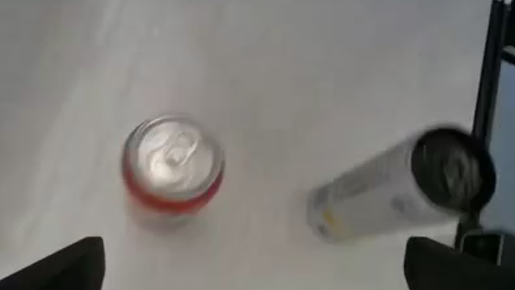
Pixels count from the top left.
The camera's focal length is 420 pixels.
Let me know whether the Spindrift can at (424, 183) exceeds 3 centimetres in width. Yep.
